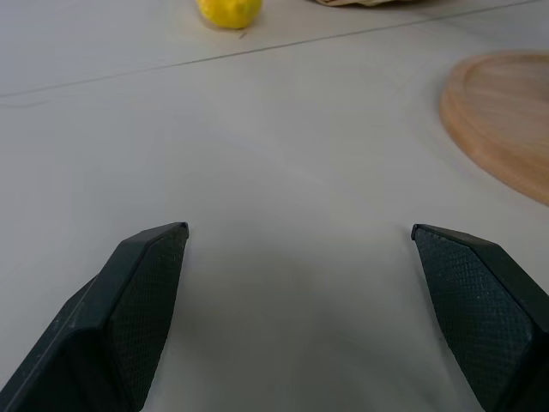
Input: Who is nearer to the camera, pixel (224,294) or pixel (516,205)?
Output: pixel (224,294)
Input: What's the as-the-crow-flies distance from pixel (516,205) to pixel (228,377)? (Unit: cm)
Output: approx. 12.8 centimetres
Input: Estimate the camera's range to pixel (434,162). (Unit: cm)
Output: approx. 15.1 centimetres
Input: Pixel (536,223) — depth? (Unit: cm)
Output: approx. 12.8 centimetres
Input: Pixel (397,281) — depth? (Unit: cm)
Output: approx. 10.0 centimetres
